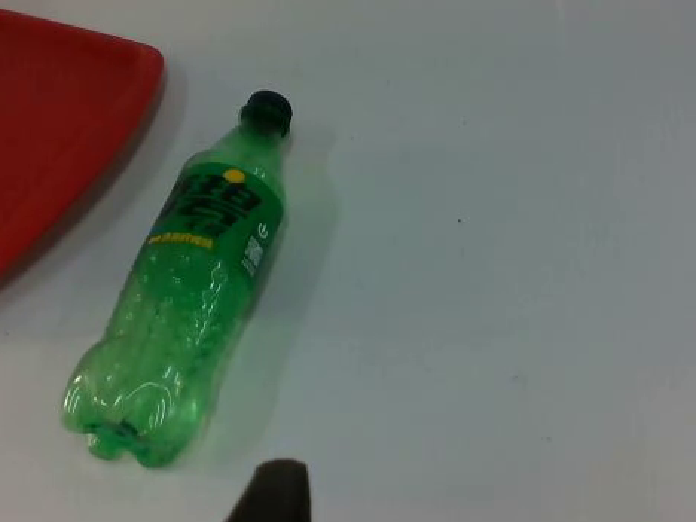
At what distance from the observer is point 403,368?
46.3 cm

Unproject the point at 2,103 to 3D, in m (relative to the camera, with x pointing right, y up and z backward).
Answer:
(-0.231, 0.106, -0.613)

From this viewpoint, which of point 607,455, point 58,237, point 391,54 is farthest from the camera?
point 391,54

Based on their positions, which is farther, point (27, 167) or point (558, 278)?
point (27, 167)

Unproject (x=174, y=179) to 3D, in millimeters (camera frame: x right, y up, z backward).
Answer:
(-107, 51, -563)

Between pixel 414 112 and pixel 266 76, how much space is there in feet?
0.356

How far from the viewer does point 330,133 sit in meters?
0.586

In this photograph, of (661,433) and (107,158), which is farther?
(107,158)

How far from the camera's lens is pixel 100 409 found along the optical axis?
40.1cm

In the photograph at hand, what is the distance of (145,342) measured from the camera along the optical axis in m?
0.416

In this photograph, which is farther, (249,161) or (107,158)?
(107,158)

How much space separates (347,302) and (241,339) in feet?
0.199

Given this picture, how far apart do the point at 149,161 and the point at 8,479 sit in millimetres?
224

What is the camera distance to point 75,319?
1.619 feet

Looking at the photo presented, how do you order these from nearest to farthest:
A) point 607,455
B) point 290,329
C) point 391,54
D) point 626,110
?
point 607,455 → point 290,329 → point 626,110 → point 391,54

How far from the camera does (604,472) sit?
419mm

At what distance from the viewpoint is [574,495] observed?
0.412m

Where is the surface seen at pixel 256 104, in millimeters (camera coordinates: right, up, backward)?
(-55, 94, -547)

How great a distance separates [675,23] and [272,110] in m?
0.306

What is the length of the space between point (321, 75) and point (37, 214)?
0.711 ft

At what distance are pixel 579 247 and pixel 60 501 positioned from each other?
0.303 metres

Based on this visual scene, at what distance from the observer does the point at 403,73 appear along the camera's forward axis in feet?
2.047

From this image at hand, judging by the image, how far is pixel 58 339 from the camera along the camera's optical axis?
19.08 inches
